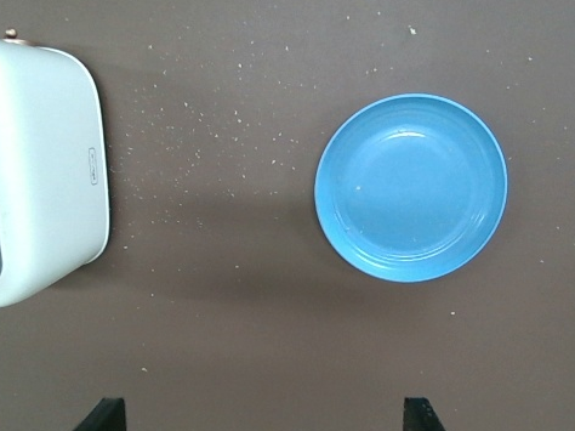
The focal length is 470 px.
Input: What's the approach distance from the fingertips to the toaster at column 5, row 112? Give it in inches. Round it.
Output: 8 in
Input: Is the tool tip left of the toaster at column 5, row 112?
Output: no
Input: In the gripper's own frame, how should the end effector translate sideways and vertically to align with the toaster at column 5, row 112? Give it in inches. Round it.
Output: 8 in left, 5 in up
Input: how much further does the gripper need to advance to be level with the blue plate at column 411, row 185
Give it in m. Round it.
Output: 0.35 m
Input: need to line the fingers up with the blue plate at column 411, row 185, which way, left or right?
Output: right
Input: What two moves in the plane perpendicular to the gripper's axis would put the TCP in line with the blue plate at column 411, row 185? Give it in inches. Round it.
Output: 5 in right, 3 in up
